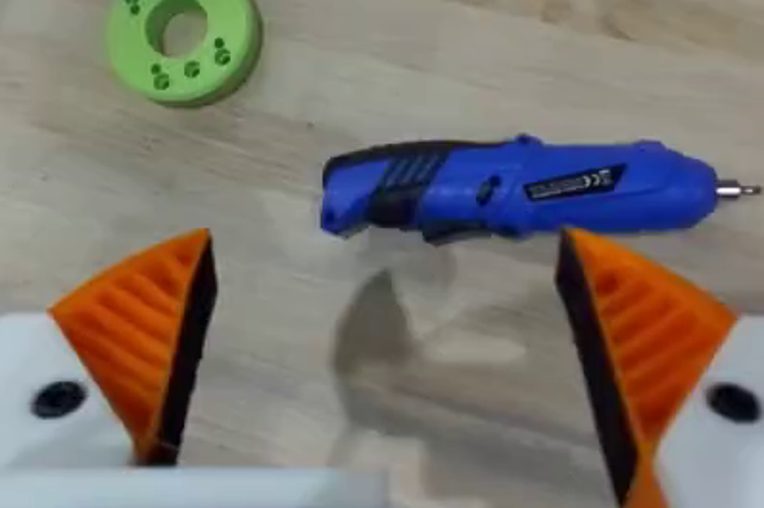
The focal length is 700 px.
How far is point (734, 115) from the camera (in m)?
0.389
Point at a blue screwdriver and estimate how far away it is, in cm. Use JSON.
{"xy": [515, 188], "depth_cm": 35.4}
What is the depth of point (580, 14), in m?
0.406
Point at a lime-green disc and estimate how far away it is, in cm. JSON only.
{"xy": [187, 79], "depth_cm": 40.5}
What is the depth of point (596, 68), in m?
0.401
